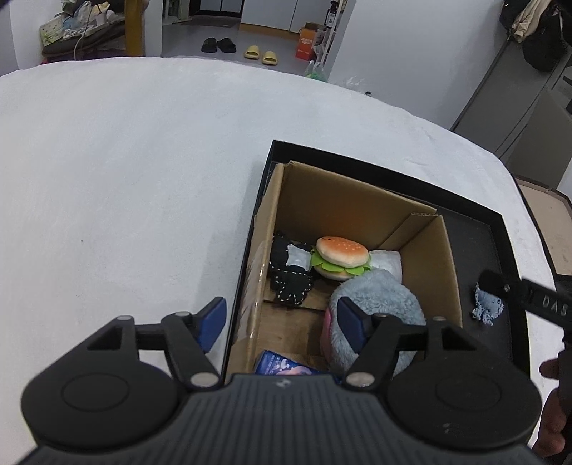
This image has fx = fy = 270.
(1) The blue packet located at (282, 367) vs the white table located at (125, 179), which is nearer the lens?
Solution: blue packet
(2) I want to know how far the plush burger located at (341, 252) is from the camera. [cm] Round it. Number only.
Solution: 21
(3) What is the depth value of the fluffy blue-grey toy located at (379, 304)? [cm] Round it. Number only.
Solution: 17
